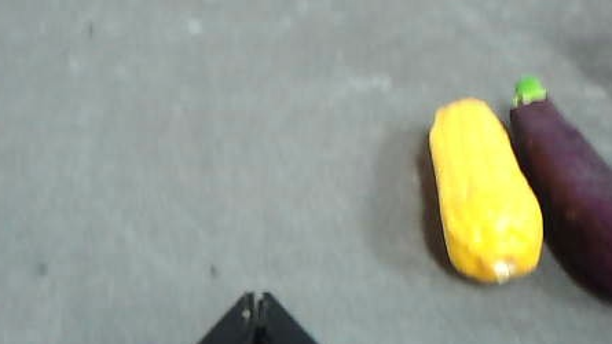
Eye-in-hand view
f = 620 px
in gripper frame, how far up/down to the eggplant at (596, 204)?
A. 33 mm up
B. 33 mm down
B.
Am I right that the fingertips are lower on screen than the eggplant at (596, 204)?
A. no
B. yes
B.
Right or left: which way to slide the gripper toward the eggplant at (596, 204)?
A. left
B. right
B.
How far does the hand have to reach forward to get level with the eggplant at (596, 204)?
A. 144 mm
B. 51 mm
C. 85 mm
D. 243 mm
A.
